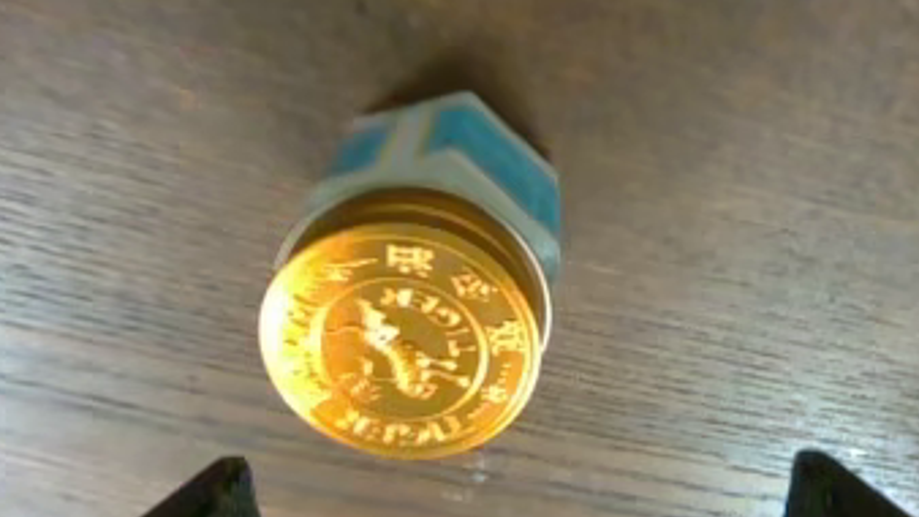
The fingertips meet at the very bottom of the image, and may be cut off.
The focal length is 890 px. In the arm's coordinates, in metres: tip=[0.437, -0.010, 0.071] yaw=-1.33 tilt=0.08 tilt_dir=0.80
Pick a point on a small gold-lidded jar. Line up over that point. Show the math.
Small gold-lidded jar: pixel (409, 292)
Where the gripper would land: (530, 365)
Gap right in the picture ≈ -0.016 m
Gap up in the picture ≈ 0.011 m
Picture right, in the arm's axes = (cos(yaw), sin(yaw)) = (cos(-1.33), sin(-1.33)) = (0.238, -0.971)
Picture up, in the arm's axes = (-sin(yaw), cos(yaw)) = (0.971, 0.238)
Move = gap right * picture right + gap up * picture up = -0.016 * (0.238, -0.971) + 0.011 * (0.971, 0.238) = (0.007, 0.018) m
Target = tip + move = (0.437, -0.010) + (0.007, 0.018) = (0.444, 0.008) m
Length of the move = sqrt(0.007^2 + 0.018^2) = 0.019 m
Lined up already (within 0.02 m)? 0.019 < 0.02, so yes
